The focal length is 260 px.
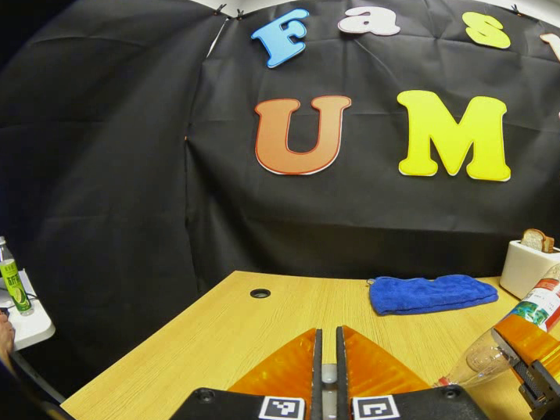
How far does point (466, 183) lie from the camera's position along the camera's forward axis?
533 mm

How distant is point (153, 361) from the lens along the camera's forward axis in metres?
0.292

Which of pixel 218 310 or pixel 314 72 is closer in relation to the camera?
pixel 218 310

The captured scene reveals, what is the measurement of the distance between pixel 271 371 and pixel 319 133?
71.3cm

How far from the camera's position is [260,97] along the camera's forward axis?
786 millimetres

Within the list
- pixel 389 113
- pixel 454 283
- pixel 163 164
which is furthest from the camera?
pixel 163 164

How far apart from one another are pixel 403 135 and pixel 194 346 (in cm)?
74.4

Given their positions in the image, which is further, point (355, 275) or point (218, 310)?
point (355, 275)

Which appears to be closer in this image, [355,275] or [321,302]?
[321,302]

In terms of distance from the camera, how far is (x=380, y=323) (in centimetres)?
42.0

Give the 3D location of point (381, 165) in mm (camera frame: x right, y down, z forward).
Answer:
(269, -142, 629)

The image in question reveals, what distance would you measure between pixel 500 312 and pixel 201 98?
1.189 m

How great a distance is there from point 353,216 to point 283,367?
59.7 centimetres

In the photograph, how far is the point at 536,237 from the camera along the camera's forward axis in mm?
375

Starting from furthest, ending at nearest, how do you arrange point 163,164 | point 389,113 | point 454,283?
1. point 163,164
2. point 389,113
3. point 454,283

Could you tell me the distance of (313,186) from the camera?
694mm

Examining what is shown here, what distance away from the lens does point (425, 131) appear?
577mm

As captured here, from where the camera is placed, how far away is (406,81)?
597 mm

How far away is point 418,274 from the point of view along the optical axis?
1.953 ft

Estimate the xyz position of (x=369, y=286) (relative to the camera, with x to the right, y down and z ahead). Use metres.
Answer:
(0.235, 0.234, 0.608)

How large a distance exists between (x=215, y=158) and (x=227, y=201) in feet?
0.555

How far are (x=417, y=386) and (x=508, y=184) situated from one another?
2.401 ft

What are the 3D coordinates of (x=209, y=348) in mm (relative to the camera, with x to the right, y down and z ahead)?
(-134, 257, 353)
